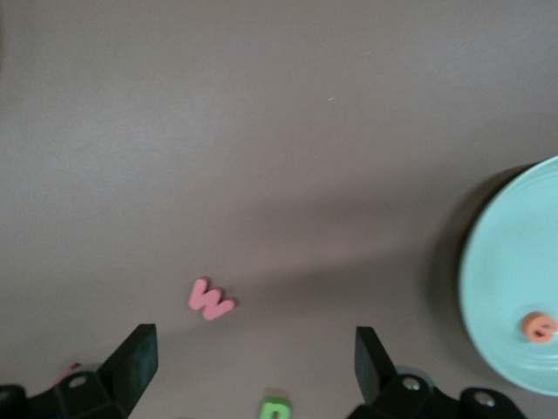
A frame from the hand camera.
[request] Where's the pale mint-green round plate at (x=508, y=275) relative to the claw, left or right?
A. left
B. right
[reply] B
[request] how much further forward from the gripper tips to the pale mint-green round plate at (x=508, y=275)
A. 5 centimeters
B. 11 centimeters
C. 1 centimeter
D. 3 centimeters
[reply] B
